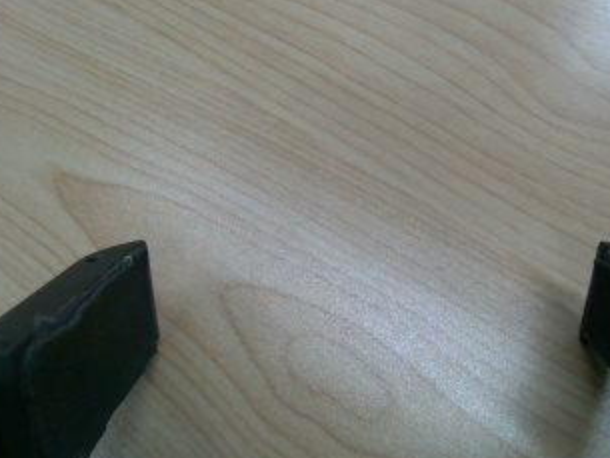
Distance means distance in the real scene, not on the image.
Straight-line distance, the point at [23, 93] to the point at [425, 293]: 12.9cm.
The point at [469, 205] appears at a camera distance of 11.0cm.
The distance of the point at [303, 217] from the point at [347, 311] is about 2.6cm.
Measured in 3D, the distance from the point at [469, 205] to the point at [269, 59] is 7.5cm.
The scene depth at the point at [347, 311] is 9.9cm.
When the point at [425, 293] and the point at [23, 93] are compared by distance to the camera, the closer is the point at [425, 293].
